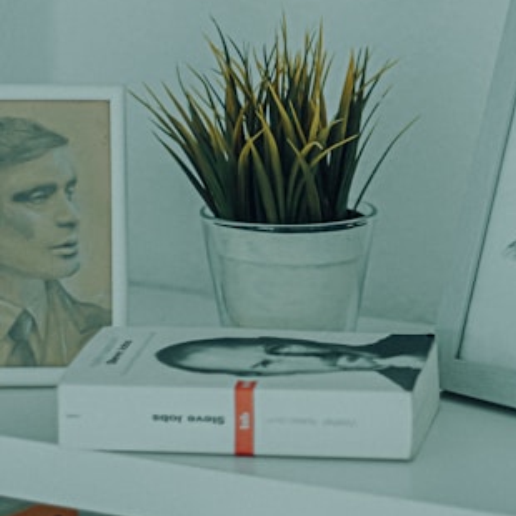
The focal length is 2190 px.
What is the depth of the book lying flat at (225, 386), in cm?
137.7
